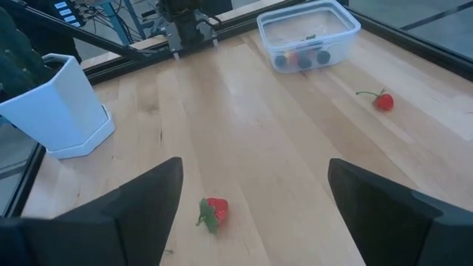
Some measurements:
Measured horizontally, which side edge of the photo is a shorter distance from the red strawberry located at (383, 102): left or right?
Right
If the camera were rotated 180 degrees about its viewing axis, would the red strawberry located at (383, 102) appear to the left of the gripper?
Yes
